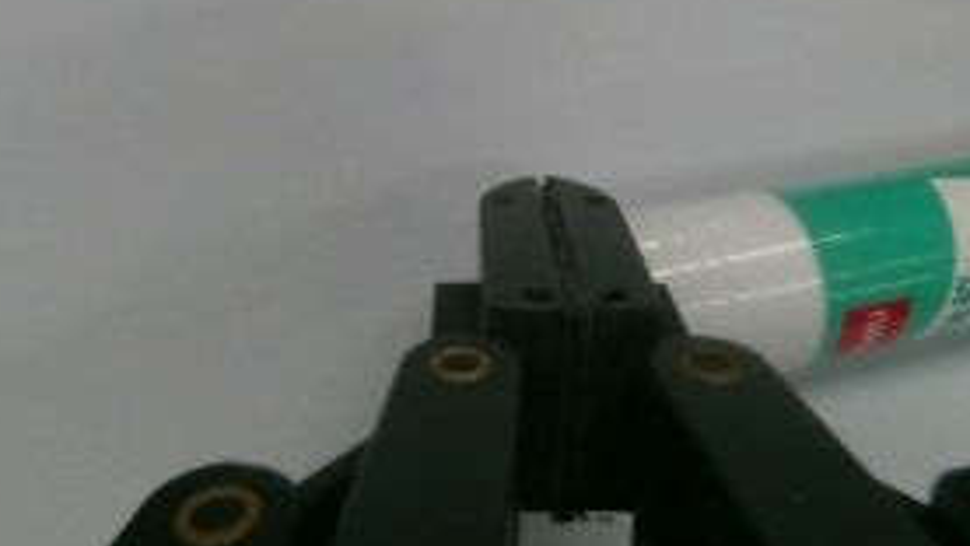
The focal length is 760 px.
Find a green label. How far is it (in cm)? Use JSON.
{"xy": [961, 243], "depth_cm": 11.2}
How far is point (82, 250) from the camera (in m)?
0.117
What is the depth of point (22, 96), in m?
0.127
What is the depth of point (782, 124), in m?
0.139
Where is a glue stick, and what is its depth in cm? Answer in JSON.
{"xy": [824, 271], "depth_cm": 9.2}
